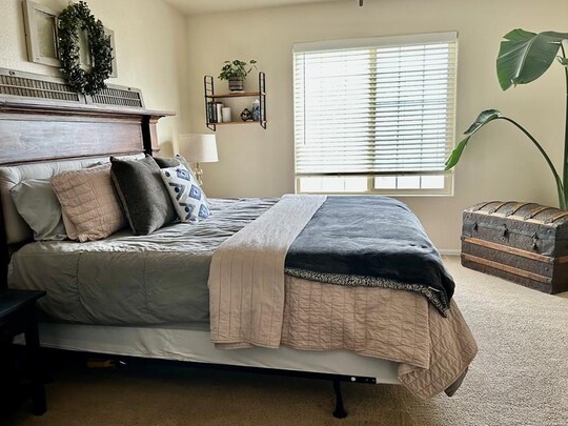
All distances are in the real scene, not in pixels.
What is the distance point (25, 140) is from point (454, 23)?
12.3 feet

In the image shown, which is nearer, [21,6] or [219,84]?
[21,6]

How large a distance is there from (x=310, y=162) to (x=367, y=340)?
2.97 m

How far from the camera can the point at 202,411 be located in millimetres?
2042

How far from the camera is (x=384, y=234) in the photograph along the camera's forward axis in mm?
2222

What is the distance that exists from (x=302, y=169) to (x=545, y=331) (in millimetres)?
2574

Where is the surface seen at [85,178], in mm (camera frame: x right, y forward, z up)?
(-1098, 2412, 192)

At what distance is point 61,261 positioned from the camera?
2.10 m

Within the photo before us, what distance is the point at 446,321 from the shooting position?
183 cm

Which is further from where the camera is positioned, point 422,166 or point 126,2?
point 422,166

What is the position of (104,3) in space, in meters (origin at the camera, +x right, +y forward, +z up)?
(-1.36, 3.29, 1.59)

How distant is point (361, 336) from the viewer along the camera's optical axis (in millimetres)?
1847

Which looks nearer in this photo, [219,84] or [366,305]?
[366,305]

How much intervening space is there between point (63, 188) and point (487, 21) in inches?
153

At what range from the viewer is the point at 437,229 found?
14.8 feet

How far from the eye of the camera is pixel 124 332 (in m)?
2.12

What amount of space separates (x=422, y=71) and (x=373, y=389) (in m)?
3.13

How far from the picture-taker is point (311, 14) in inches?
172

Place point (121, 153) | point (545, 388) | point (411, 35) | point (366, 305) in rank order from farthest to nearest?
1. point (411, 35)
2. point (121, 153)
3. point (545, 388)
4. point (366, 305)

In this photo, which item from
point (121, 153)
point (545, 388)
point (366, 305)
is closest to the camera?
point (366, 305)

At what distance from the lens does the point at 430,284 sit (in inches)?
70.5

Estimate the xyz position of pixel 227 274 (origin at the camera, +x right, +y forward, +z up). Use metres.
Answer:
(-0.25, 1.93, -0.26)

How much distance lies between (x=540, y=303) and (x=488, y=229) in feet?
2.54
